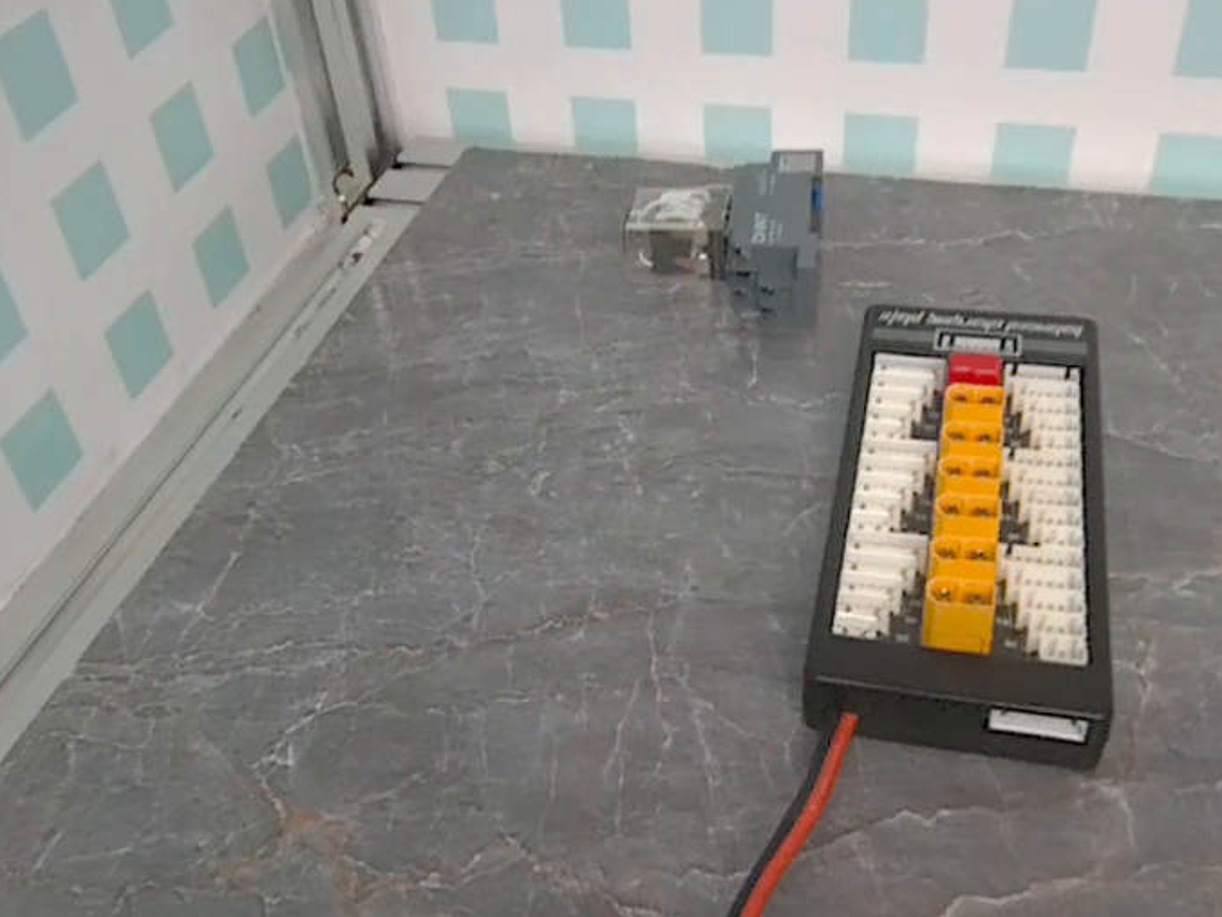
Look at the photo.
Check whether the width of the connector board at (957, 635) is under 1 inch.
A) Yes B) No
B) No

